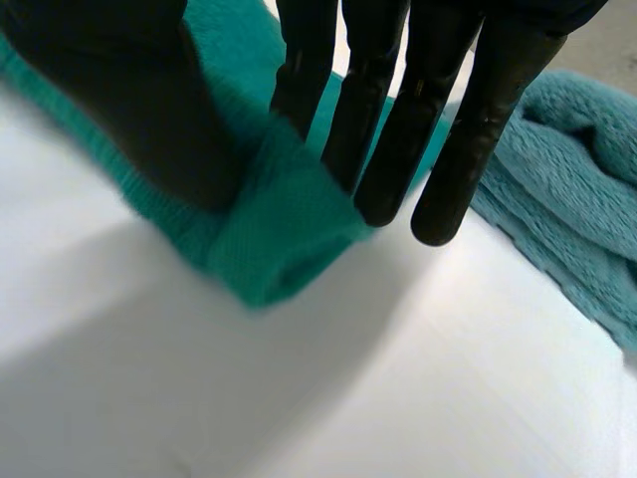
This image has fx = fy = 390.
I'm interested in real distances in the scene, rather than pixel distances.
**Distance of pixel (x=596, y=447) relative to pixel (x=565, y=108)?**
15.4 cm

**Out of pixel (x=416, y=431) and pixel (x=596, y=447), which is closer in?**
pixel (x=416, y=431)

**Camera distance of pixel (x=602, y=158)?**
19.2 cm

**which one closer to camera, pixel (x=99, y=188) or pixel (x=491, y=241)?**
pixel (x=99, y=188)

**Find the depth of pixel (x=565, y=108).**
19.0 cm

